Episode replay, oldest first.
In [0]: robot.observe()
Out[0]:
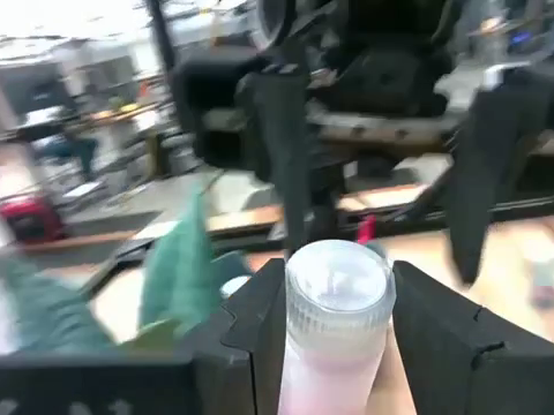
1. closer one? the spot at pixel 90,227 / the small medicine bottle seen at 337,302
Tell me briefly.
That's the small medicine bottle seen at 337,302.
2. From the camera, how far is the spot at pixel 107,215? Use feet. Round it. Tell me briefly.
Roughly 12 feet from the viewpoint.
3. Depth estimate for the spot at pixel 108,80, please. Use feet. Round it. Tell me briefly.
I'd estimate 15 feet.
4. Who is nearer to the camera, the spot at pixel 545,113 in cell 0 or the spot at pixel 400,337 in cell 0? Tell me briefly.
The spot at pixel 400,337 in cell 0 is nearer the lens.
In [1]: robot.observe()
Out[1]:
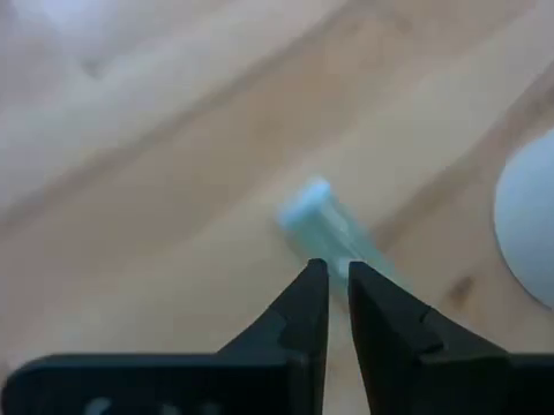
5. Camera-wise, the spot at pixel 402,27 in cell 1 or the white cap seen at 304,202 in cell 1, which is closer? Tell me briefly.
The nearer one is the white cap seen at 304,202 in cell 1.
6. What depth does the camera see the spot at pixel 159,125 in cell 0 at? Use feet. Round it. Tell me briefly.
It's roughly 14 feet from the lens.
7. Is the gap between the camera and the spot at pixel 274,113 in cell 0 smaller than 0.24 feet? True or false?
false
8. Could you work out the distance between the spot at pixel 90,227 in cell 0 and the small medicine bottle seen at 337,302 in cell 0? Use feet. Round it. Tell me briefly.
Just about 12 feet.
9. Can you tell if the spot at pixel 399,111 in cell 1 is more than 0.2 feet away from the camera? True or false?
true
